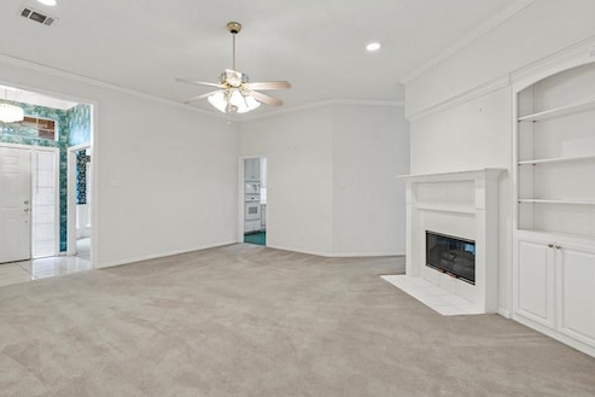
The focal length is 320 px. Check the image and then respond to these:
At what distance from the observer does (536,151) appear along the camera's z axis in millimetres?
3102

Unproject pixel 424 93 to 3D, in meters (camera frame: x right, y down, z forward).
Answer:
(1.71, -1.45, 4.43)

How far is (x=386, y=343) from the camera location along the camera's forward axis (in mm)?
2666

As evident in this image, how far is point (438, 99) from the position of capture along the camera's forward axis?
4.12 metres

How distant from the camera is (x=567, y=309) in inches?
106

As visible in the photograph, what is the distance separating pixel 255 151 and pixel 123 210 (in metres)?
3.04

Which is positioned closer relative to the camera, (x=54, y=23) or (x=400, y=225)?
(x=54, y=23)

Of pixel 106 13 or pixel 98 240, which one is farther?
pixel 98 240

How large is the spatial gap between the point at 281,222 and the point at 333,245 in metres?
1.26

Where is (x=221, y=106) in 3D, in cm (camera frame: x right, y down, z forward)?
(-82, -98, 329)

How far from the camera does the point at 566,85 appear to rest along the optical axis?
111 inches

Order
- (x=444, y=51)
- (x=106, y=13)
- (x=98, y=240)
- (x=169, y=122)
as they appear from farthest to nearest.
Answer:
(x=169, y=122) → (x=98, y=240) → (x=444, y=51) → (x=106, y=13)

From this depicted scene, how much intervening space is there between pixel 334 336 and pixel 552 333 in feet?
5.87

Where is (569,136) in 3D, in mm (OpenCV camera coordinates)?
(2260, -524, 2820)

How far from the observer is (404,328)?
2949mm

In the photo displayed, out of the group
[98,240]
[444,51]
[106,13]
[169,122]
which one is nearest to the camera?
[106,13]

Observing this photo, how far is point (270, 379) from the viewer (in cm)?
211

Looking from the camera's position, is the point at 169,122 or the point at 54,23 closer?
the point at 54,23

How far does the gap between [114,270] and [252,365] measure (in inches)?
136

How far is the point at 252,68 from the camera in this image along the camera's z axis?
14.1ft

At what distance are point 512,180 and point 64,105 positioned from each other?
700 centimetres

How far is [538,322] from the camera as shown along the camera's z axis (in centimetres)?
292

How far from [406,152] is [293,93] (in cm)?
244
